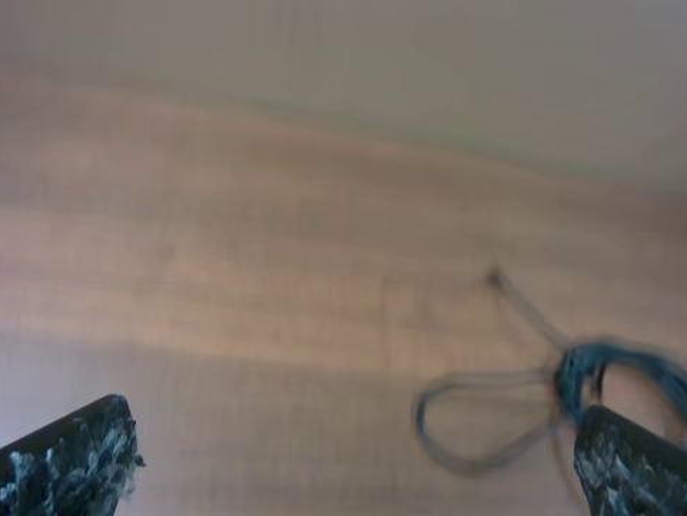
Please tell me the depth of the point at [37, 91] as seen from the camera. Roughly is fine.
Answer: approx. 51 cm
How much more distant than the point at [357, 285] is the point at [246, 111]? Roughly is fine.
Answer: approx. 22 cm
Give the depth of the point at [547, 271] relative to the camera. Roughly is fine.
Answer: approx. 44 cm
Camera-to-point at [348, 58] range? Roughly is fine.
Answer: approx. 55 cm
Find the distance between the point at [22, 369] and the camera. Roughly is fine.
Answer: approx. 26 cm
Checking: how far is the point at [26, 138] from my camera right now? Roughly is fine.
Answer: approx. 44 cm
